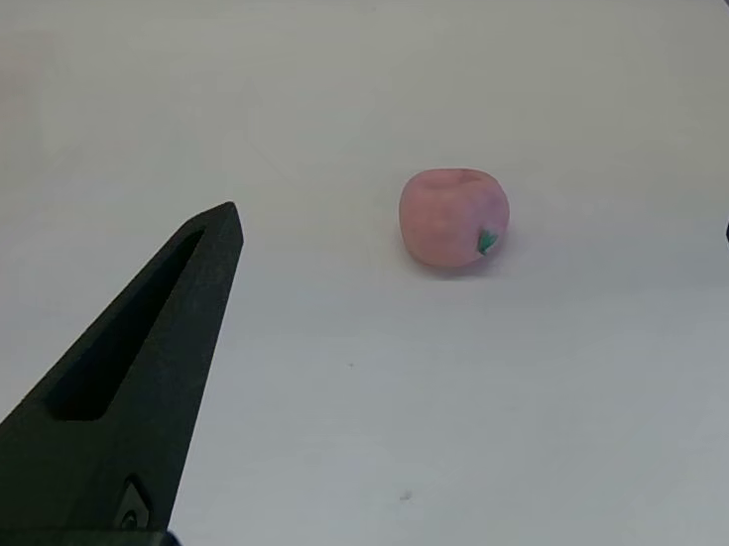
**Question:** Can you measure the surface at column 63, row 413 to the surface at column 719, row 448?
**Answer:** Around 0.302 m.

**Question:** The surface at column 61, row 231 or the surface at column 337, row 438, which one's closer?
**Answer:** The surface at column 337, row 438.

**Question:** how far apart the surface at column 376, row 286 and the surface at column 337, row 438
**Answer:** Around 0.099 m.

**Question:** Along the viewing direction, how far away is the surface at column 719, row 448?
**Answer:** Around 0.293 m.

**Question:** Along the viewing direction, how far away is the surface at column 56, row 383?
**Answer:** Around 0.083 m.

